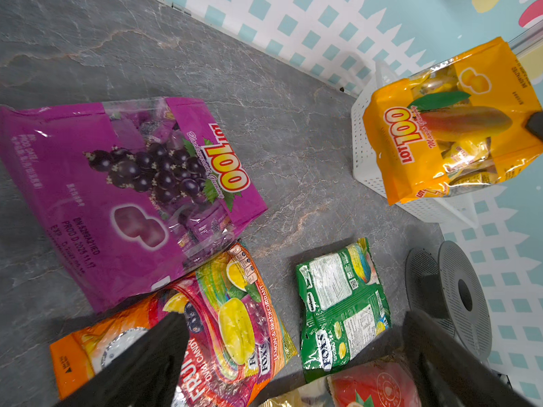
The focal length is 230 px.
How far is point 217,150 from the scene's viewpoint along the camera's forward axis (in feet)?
0.757

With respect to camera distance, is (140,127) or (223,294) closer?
(140,127)

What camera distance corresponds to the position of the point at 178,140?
0.214 meters

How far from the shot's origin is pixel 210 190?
0.218 metres

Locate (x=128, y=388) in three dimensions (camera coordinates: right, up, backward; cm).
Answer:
(-4.1, -5.0, -7.1)

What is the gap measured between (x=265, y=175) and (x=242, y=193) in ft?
0.323

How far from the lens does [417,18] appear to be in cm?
43.5

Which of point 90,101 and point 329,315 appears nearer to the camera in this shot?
point 90,101

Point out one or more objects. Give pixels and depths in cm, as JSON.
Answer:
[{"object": "purple candy bag", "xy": [121, 197], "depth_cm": 17.5}]

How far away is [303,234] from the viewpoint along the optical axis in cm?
33.2

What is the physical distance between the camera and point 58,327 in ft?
0.597

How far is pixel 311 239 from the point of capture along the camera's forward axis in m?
0.337

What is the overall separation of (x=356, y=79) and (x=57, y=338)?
2.188 ft

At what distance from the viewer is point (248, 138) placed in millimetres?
331

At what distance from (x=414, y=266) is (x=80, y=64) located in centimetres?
59.4

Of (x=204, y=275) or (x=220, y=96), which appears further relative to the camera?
(x=220, y=96)

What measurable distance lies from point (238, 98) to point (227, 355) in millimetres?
307

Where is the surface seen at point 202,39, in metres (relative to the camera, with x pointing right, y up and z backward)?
(-0.100, 0.228, -0.342)
